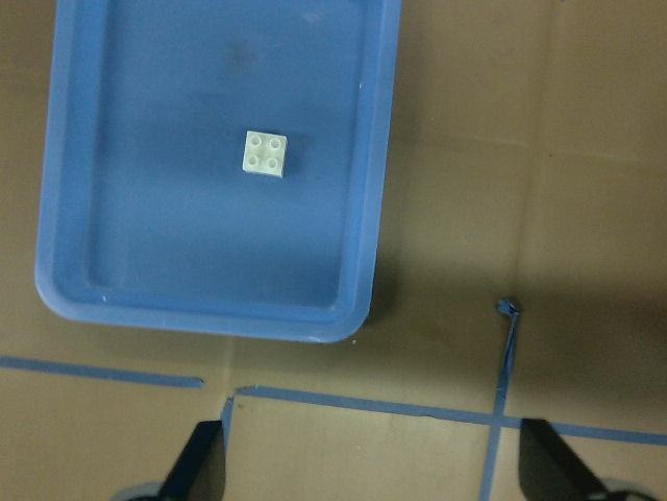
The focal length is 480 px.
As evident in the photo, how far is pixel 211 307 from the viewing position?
0.41 meters

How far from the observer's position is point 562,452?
123mm

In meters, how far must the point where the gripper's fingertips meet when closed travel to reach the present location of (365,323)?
0.27

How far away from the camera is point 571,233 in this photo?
432mm

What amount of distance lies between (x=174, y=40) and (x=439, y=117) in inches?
9.20

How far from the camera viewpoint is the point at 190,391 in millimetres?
421

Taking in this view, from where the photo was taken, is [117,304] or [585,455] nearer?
[117,304]

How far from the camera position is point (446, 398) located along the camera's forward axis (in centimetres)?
43.3

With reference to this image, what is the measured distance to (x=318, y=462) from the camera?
16.95 inches

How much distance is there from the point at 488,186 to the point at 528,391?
0.19 metres

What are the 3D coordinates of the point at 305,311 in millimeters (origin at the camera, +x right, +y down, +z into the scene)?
(-26, 51, 416)

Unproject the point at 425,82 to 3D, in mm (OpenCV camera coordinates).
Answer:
(77, -147, 418)

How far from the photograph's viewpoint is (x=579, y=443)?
17.32 inches

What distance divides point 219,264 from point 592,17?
391 mm

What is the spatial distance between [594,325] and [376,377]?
0.20m

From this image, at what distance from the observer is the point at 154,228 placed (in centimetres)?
41.1

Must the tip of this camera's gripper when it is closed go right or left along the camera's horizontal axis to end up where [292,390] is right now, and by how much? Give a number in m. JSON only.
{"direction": "left", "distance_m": 0.051}

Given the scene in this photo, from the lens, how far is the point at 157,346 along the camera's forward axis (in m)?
0.42

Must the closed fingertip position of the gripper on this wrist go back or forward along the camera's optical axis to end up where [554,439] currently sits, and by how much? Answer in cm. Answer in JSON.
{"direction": "back", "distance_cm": 3.1}

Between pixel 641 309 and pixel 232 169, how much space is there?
0.39m

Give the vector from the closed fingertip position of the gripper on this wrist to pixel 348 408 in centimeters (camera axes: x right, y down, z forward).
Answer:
(-0.1, 8.1, 26.9)

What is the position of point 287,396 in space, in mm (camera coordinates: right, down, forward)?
(-43, 126, 426)

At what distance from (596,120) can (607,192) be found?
64mm
